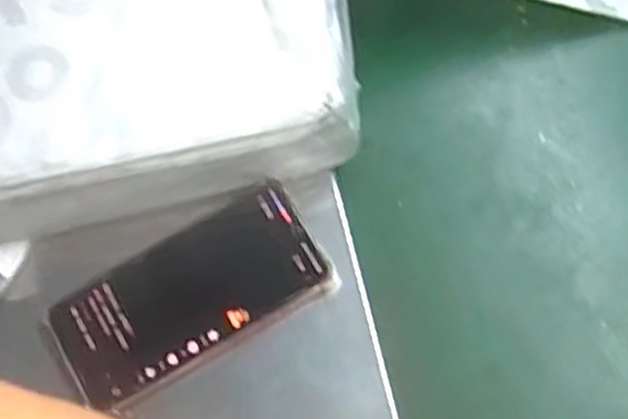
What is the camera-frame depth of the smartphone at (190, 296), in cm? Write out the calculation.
Opposite edges: (65, 368), (306, 229)
True span across the view ≈ 16.8 cm
Span in the image = √((306 − 65)² + (368 − 229)²) = 278 px
Focal length ≈ 760 px
Depth = focal length × true span ÷ span in the image = 760 × 16.8 ÷ 278 = 45.9 cm
